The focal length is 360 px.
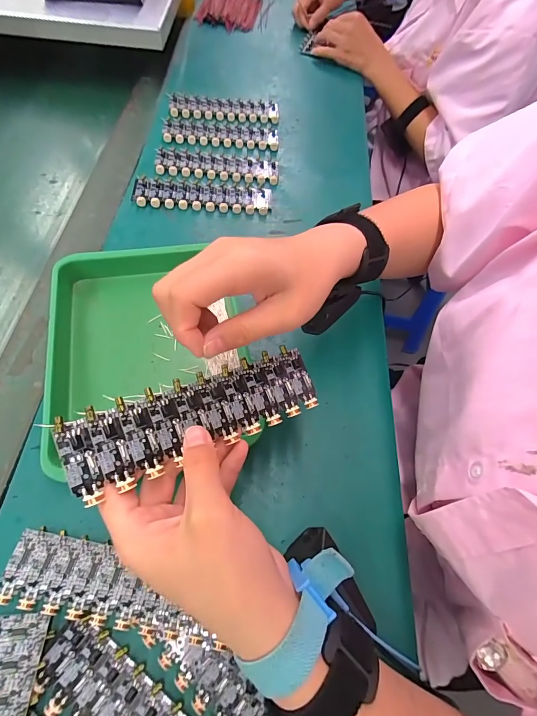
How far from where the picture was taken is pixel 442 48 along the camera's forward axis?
0.535 metres

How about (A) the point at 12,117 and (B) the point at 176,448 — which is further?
(A) the point at 12,117

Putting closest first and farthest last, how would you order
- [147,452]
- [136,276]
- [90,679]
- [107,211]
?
[147,452]
[90,679]
[136,276]
[107,211]

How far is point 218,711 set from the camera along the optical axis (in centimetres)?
22.1

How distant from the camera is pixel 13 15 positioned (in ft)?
1.610

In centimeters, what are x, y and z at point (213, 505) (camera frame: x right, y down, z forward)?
(-2.6, 6.9, 16.9)

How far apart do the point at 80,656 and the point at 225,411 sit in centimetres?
17.8

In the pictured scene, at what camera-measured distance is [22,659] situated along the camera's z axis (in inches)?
8.53

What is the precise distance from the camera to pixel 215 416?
0.220 metres

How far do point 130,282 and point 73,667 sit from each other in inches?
12.03

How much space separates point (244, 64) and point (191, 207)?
13.84 inches

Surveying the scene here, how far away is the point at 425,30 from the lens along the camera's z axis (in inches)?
22.09

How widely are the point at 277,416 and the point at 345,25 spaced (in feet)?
2.238

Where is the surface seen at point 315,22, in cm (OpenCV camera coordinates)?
(8.6, -61.0, 66.0)

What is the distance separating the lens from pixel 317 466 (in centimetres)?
30.6

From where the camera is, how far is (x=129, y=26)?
0.496 m

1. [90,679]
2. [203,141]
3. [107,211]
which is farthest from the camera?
[203,141]

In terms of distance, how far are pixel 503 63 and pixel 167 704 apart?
0.740 meters

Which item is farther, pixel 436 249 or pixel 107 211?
pixel 107 211

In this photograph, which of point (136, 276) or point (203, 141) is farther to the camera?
point (203, 141)

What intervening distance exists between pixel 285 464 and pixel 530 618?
0.573ft

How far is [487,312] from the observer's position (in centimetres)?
22.9

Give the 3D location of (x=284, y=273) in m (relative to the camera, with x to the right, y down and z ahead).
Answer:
(0.009, -0.047, 0.205)
